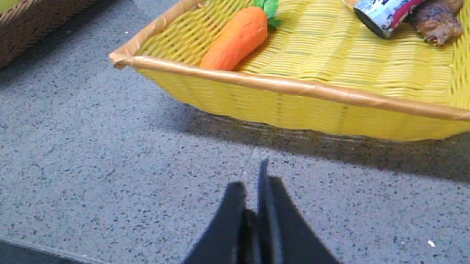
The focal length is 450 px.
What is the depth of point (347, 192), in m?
0.318
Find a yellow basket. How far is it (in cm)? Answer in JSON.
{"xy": [324, 75], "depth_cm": 42.6}
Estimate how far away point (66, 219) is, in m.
0.318
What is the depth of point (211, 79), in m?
0.316
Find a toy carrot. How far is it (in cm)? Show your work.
Pixel: (244, 33)
Opposite edges: (234, 16), (266, 38)
Span in the image = √((266 − 234)² + (38 − 16)²) = 39 px
Real span ≈ 4.1 cm
Depth = focal length × real span ÷ span in the image = 450 × 4.1 ÷ 39 = 47.3 cm
